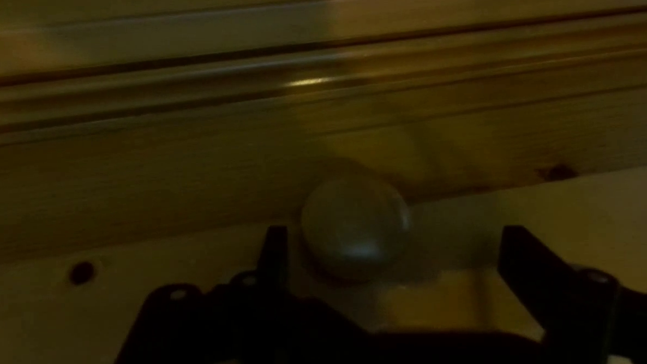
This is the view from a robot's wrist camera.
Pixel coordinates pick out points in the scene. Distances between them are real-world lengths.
The spot at 99,117 lies at a distance from the spot at 294,97 of about 9.7 centimeters.
The round knob at 354,228 lies at a distance from the spot at 315,248 of about 1.8 centimeters.
The spot at 592,194 lies at a distance from the spot at 6,24 of about 30.3 centimeters.
The spot at 425,96 lies at a distance from the spot at 443,65 of about 2.3 centimeters.
Relative to the camera, the round knob at 354,228 sits at a depth of 15.8 centimeters.
The camera's distance to the spot at 443,65 comes out to 22.1 centimeters.
